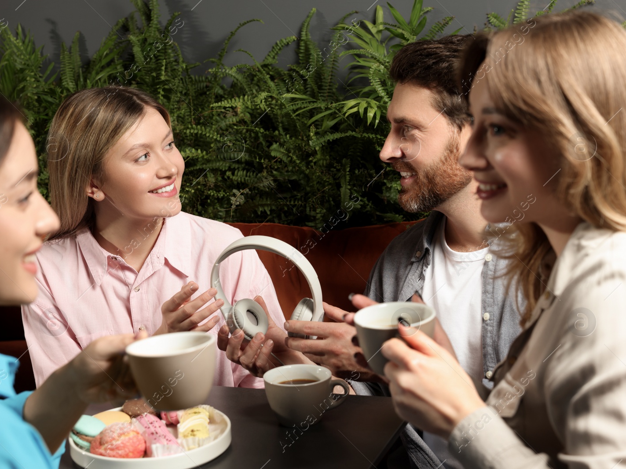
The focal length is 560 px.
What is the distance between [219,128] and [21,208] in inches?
91.3

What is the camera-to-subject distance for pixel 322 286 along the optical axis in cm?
257

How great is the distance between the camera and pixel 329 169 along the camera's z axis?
2.89 metres

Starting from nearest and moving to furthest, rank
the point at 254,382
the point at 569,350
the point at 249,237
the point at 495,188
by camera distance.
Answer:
1. the point at 569,350
2. the point at 495,188
3. the point at 249,237
4. the point at 254,382

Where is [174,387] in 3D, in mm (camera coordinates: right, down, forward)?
(-219, 242, 886)

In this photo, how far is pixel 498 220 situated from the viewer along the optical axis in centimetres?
100

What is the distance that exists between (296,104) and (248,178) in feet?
1.53

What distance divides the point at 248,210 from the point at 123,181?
1.08 meters

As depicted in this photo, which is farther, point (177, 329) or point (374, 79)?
point (374, 79)

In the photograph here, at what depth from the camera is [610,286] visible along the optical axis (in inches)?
32.3

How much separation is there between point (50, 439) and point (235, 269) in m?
1.12

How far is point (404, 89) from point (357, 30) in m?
0.93

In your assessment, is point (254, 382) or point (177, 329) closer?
point (177, 329)

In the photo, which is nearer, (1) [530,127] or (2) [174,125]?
(1) [530,127]

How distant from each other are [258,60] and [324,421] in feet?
8.71

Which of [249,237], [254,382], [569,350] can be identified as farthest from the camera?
[254,382]

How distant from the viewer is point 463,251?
2.07 metres

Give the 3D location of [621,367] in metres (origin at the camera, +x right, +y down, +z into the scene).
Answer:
(0.43, 0.18, 0.77)

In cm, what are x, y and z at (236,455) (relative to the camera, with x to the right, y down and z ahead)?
(-16, 46, 117)

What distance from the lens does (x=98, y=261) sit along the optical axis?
80.1 inches

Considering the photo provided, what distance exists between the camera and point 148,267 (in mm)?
2049

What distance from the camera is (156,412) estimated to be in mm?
1332

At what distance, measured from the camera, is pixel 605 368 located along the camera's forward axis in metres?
0.79
